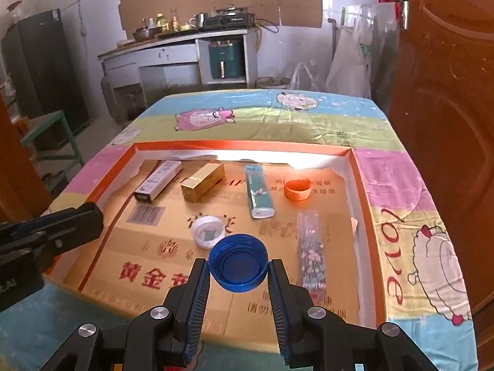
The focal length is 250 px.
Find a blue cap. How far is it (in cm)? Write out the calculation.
Position in the image: (237, 261)
Edges: (238, 234), (238, 292)
Apparent span = 292 − 234 = 58 px
Real span ≈ 3.0 cm
Depth = focal length × real span / apparent span = 250 × 3.0 / 58 = 12.9 cm
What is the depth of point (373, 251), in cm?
17.7
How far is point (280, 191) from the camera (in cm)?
26.9
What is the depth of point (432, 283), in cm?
16.8
